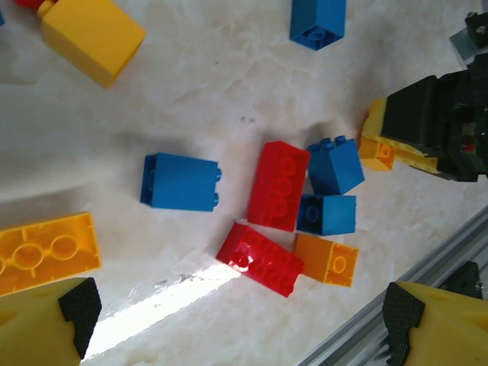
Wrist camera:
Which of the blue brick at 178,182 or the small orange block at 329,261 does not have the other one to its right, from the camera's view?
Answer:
the small orange block
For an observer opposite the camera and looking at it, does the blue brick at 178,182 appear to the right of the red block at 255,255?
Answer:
yes
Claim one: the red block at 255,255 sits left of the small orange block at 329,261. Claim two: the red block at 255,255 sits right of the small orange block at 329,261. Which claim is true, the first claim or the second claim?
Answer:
the first claim
